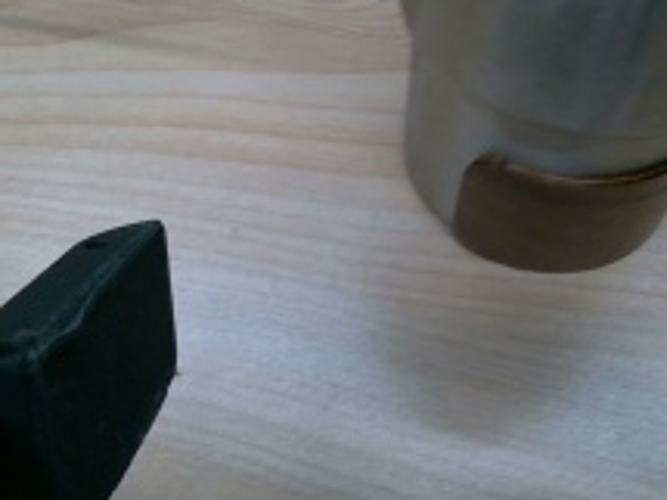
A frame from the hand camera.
The distance between the lens and the bench at (32, 147) is 17.5 cm.
Measured from the camera, the farther of pixel (445, 206) and the steel cup at (612, 54) is pixel (445, 206).
Between pixel (128, 259) and pixel (451, 293), the one that comes first in depth is pixel (128, 259).
Pixel (438, 336) appears at a camera distance of 14.3 cm.
Looking through the camera, pixel (13, 166) is about 17.2 cm away.
